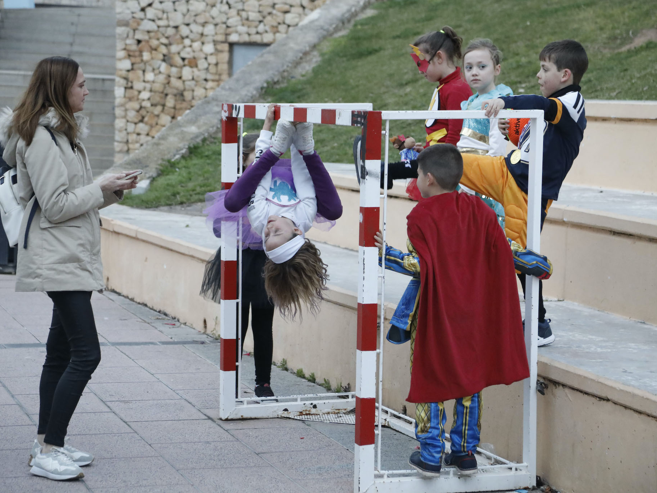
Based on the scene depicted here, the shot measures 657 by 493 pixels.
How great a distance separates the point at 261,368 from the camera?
34.2 feet

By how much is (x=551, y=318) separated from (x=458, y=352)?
2.67m

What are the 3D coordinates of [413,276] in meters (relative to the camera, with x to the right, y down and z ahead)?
(0.38, 0.13, 7.58)

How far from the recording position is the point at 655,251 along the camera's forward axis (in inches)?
384

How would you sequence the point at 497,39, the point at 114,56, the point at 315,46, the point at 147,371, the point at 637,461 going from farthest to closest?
the point at 114,56 > the point at 315,46 > the point at 497,39 > the point at 147,371 > the point at 637,461

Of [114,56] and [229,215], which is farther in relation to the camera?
[114,56]

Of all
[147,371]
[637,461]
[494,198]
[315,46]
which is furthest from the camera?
[315,46]

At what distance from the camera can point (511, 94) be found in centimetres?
936

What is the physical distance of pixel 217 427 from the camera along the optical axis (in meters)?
9.75

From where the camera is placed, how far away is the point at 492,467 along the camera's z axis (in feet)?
26.1

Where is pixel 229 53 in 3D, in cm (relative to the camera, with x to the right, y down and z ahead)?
(-199, -388, 3424)

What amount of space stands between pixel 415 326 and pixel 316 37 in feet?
69.0

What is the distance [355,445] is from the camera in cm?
774

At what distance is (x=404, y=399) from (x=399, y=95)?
39.6 ft

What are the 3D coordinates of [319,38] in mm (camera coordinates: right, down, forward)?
(-148, -3474, 28390)

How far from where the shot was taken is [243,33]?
33929 mm

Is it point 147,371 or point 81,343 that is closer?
point 81,343

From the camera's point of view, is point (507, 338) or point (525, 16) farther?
point (525, 16)

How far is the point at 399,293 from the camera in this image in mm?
11299

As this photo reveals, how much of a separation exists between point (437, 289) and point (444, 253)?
6.4 inches

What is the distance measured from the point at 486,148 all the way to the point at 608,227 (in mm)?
1175

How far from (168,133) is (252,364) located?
39.2 feet

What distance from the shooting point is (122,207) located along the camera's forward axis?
20082 mm
